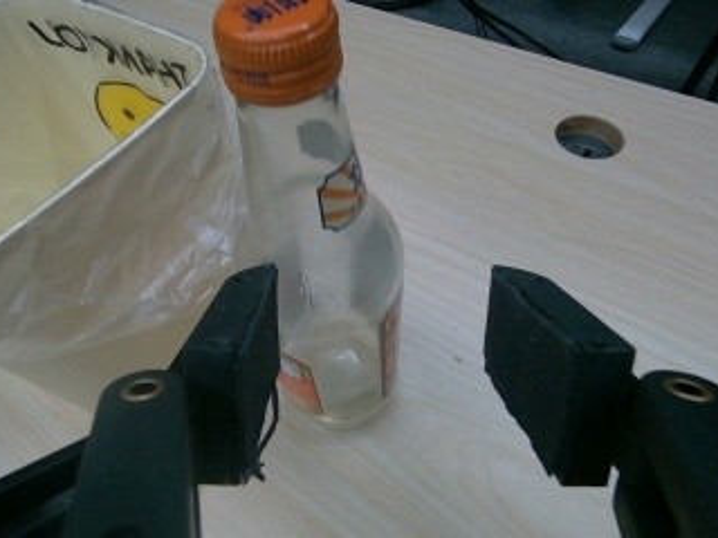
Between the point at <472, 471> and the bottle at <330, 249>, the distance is 16 cm.
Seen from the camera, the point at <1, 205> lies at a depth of 29 cm.
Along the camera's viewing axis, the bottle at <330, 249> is 14 cm out.
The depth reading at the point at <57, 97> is 29 cm.
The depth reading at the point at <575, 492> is 24 cm.
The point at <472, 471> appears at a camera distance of 24 cm.
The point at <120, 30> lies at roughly 24 cm from the camera.
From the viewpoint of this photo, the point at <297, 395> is 22 cm away.
